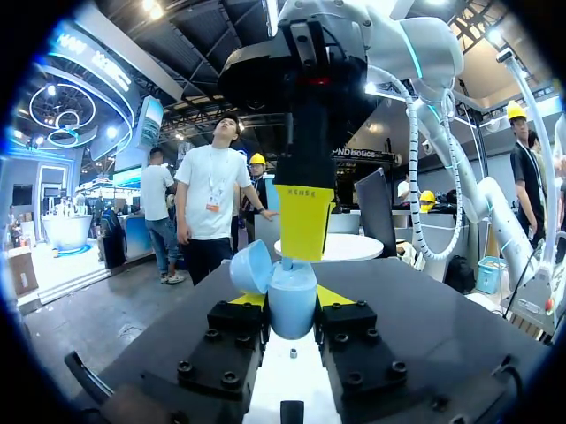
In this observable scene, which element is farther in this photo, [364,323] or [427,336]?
[427,336]

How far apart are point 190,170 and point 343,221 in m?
1.199

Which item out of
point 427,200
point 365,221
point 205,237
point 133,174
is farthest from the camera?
point 133,174

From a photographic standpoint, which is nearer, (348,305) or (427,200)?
(348,305)

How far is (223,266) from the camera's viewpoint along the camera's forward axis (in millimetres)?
589

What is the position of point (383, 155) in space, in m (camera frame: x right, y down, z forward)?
(2.897, -1.909, 5.158)

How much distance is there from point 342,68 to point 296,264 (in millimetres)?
112

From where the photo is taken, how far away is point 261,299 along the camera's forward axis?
9.3cm

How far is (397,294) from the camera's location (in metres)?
0.365

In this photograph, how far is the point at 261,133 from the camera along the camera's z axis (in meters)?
6.439

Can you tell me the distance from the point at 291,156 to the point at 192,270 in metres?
1.184

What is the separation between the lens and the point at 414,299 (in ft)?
1.062

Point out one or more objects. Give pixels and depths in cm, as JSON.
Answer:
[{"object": "light-blue earbud case", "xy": [292, 309], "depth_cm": 8.7}]

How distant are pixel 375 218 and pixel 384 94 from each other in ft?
10.100

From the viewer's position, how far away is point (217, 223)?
41.88 inches

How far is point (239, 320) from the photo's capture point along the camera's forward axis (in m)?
0.070

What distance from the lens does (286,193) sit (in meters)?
0.079

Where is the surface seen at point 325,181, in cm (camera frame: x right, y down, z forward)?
(1.3, -1.4, 7.3)
